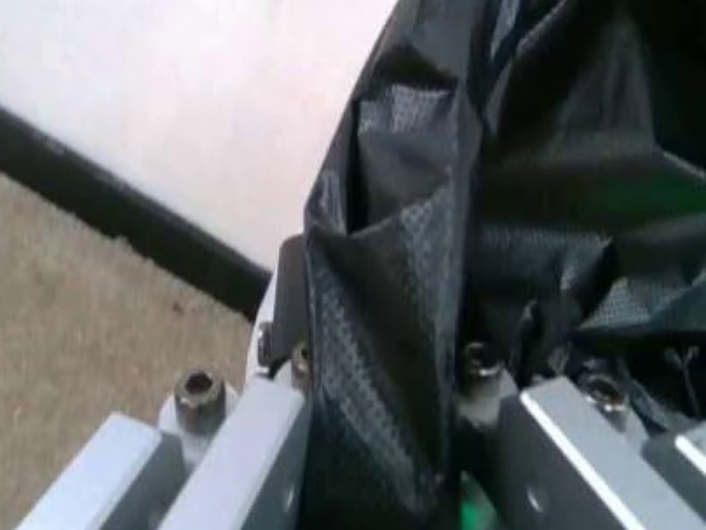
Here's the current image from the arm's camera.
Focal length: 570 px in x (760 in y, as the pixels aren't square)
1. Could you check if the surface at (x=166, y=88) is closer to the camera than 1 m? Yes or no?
Yes
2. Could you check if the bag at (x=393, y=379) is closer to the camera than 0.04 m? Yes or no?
No
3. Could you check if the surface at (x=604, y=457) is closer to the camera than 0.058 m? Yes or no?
No
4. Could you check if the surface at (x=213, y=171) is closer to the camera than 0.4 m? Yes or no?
No
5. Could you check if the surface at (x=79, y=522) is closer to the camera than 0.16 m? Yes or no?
Yes
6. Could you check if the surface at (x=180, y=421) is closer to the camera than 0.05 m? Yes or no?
No
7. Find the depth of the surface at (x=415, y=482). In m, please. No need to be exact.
0.09 m
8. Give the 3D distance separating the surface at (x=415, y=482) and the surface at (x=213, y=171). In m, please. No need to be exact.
0.45 m
